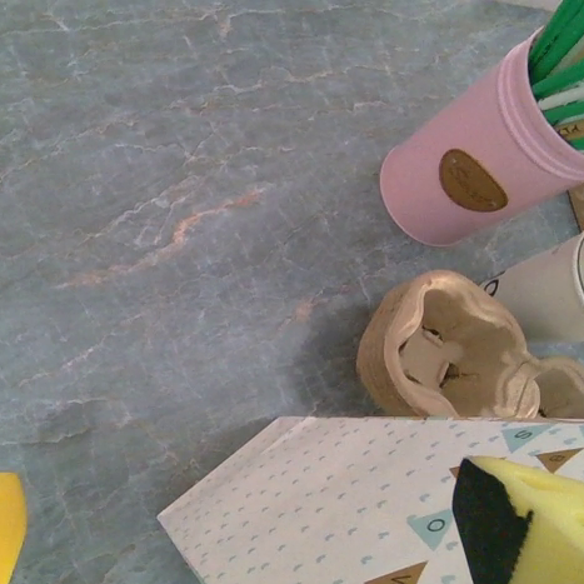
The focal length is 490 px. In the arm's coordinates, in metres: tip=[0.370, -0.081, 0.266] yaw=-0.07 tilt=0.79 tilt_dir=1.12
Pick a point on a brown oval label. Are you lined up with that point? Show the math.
Brown oval label: at (467, 181)
Where the gripper would land if lowered straight down: (110, 450)
Error right in the image ≈ 0.235 m
Error up in the image ≈ 0.186 m
Image right, in the arm's axes = (cos(yaw), sin(yaw)) = (cos(-0.07), sin(-0.07)) = (0.998, -0.070)
Image up, in the arm's axes = (-sin(yaw), cos(yaw)) = (0.070, 0.998)
Move = error right × image right + error up × image up = 0.235 × (0.998, -0.070) + 0.186 × (0.070, 0.998) = (0.248, 0.169) m
New position = tip + move = (0.370, -0.081) + (0.248, 0.169) = (0.618, 0.088) m
Length of the move = √(0.248² + 0.169²) = 0.300 m
Lined up (within 0.02 m)? 0.300 ≥ 0.02, so no
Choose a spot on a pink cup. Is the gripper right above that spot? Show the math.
Pink cup: at (489, 156)
Where the gripper would land if lowered straight down: (110, 450)
Error right in the image ≈ 0.230 m
Error up in the image ≈ 0.191 m
Image right, in the arm's axes = (cos(yaw), sin(yaw)) = (cos(-0.07), sin(-0.07)) = (0.998, -0.070)
Image up, in the arm's axes = (-sin(yaw), cos(yaw)) = (0.070, 0.998)
Move = error right × image right + error up × image up = 0.230 × (0.998, -0.070) + 0.191 × (0.070, 0.998) = (0.243, 0.175) m
New position = tip + move = (0.370, -0.081) + (0.243, 0.175) = (0.613, 0.094) m
Length of the move = √(0.243² + 0.175²) = 0.299 m
Lined up (within 0.02 m)? 0.299 ≥ 0.02, so no
